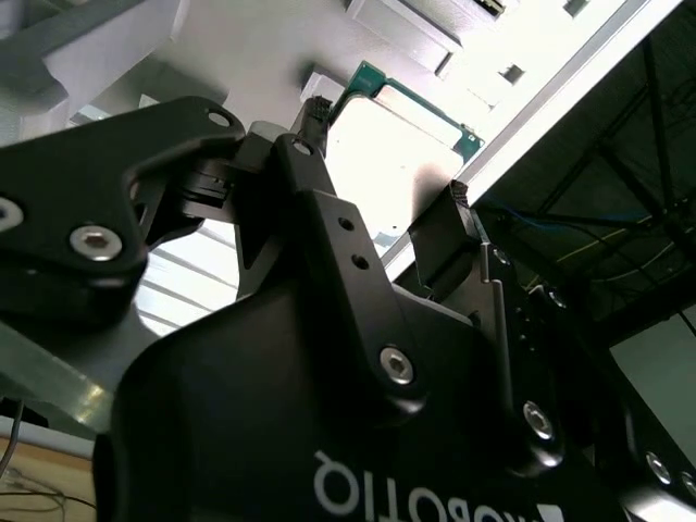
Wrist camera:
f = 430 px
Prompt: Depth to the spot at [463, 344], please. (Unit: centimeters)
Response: roughly 9.5 cm

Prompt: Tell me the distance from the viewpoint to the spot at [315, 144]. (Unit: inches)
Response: roughly 5.0 in

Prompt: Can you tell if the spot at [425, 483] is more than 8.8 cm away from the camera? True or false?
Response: false

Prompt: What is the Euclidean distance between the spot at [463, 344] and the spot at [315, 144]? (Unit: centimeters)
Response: roughly 7.0 cm

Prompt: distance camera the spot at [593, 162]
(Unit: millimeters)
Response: roughly 1157 mm

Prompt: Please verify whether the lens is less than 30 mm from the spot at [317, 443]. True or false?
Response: false

